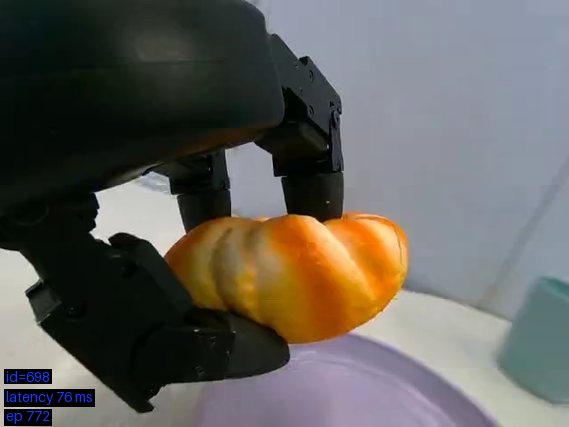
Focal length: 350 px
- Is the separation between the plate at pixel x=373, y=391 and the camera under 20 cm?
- no
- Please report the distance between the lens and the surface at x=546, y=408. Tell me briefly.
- Estimated at 31.2 cm.
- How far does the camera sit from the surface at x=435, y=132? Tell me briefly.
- It's roughly 38.9 cm from the lens.
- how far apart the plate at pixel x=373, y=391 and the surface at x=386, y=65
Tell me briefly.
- That's roughly 31.7 cm.
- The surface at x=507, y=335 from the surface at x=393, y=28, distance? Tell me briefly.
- approx 33.8 cm
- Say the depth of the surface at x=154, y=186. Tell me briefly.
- It's about 48.4 cm away.
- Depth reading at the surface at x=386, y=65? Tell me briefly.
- Roughly 37.4 cm.
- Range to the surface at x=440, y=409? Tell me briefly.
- Somewhere near 24.6 cm.
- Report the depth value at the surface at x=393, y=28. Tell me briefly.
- It's about 36.1 cm away.
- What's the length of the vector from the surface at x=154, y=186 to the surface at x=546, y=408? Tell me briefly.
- Roughly 50.1 cm.
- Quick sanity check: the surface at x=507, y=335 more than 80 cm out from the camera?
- no
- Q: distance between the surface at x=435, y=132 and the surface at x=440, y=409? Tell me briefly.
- They're about 27.7 cm apart.
